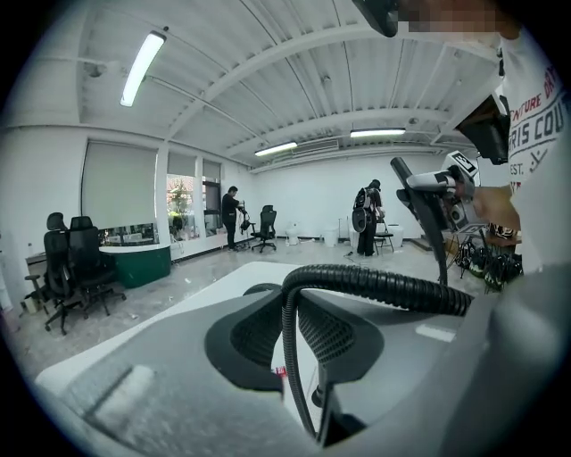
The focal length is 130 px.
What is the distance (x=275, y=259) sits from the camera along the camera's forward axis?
2.756 m

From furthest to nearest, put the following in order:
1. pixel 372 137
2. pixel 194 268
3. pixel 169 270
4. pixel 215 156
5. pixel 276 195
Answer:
pixel 276 195, pixel 215 156, pixel 372 137, pixel 194 268, pixel 169 270

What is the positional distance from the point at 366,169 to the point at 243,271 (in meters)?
3.958

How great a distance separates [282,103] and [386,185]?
3254mm

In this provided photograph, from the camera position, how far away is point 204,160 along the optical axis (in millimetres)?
3196

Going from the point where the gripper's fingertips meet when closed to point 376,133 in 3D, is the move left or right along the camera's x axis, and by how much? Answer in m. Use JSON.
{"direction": "right", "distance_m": 1.781}

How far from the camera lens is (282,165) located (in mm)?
4000

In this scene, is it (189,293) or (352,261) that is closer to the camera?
(189,293)

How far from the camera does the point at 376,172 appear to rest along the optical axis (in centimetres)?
321.4

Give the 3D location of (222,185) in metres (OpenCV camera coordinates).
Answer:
(-1.934, -1.178, 3.729)

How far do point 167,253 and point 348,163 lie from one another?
4735 mm

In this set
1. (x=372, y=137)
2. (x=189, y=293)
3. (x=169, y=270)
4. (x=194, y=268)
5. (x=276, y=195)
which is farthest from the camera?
(x=276, y=195)

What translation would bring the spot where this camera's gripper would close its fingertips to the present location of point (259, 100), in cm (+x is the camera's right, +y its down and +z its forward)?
(-46.8, -209.9, 161.7)

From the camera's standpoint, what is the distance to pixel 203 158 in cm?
309.1

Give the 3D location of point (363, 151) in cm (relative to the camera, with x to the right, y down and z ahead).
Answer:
(199.0, -190.9, 298.4)

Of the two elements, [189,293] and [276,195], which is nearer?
[189,293]

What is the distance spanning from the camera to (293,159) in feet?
12.263

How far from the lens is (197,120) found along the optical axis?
1.925 meters

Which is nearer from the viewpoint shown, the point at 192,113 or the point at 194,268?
the point at 192,113

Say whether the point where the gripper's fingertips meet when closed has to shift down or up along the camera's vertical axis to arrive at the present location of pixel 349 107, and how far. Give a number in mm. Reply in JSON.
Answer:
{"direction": "up", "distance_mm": 2200}

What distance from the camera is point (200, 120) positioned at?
1.921m

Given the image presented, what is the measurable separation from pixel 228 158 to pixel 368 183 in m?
4.136

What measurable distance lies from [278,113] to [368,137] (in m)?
2.383

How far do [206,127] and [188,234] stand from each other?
8.058 ft

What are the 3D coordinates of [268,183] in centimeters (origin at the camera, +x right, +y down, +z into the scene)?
(-63.1, -142.9, 454.4)

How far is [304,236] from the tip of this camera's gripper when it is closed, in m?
4.227

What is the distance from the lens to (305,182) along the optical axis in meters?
4.046
